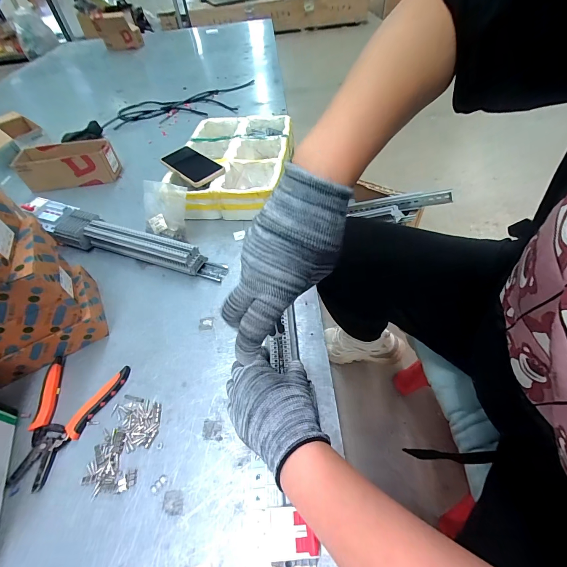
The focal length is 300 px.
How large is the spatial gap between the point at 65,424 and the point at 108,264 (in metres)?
0.30

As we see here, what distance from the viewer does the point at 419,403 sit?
0.77 meters

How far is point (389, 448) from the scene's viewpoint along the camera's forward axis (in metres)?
0.71

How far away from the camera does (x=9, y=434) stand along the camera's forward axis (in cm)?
38.5

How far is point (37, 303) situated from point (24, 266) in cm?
5.1

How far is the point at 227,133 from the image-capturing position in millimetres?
818

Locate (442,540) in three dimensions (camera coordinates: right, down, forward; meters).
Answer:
(0.110, 0.178, 0.207)

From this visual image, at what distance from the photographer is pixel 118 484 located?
1.125 feet

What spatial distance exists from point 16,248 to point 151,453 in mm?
317

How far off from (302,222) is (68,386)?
16.99 inches

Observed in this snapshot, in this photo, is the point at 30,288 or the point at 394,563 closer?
the point at 394,563

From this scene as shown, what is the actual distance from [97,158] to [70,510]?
72.9 centimetres

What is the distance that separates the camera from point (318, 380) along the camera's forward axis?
0.40m

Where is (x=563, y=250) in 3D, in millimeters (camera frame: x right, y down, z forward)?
(173, -21, 184)

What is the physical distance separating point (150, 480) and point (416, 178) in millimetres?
1538

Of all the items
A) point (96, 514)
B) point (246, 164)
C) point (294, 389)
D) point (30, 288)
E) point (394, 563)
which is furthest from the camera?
point (246, 164)

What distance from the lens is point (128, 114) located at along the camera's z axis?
1.05m

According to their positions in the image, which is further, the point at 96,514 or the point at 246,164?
the point at 246,164

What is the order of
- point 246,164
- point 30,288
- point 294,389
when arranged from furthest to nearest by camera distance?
point 246,164
point 30,288
point 294,389

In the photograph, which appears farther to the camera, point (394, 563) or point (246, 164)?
point (246, 164)

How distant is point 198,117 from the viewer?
3.271 ft

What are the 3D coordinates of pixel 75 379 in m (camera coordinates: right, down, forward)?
(-0.307, 0.142, 0.434)

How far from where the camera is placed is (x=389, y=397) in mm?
791
